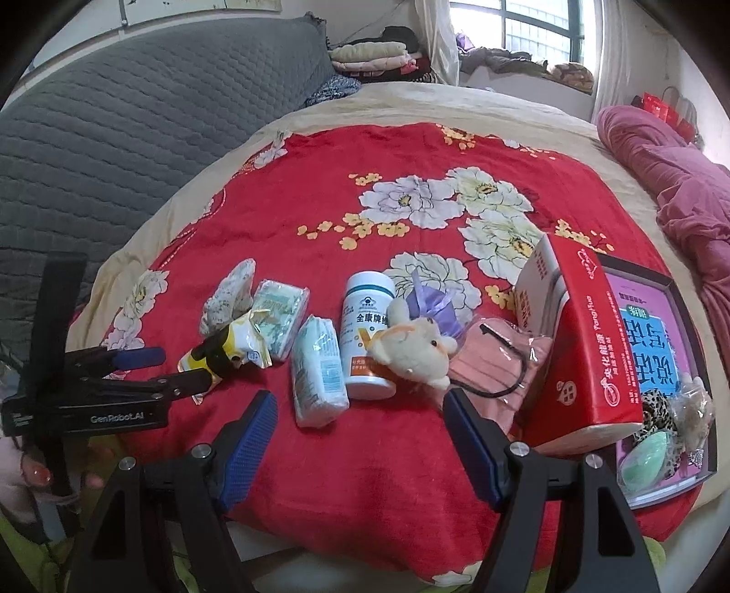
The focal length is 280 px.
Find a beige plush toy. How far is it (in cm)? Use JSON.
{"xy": [411, 351], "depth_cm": 19.1}
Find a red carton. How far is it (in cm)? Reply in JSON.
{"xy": [580, 338], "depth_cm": 14.9}
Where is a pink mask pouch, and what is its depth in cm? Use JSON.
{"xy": [497, 365], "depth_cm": 19.5}
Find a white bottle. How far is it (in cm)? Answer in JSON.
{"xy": [367, 333], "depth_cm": 22.0}
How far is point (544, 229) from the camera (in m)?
0.342
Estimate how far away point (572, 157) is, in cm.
49.1
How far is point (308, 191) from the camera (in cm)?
44.1
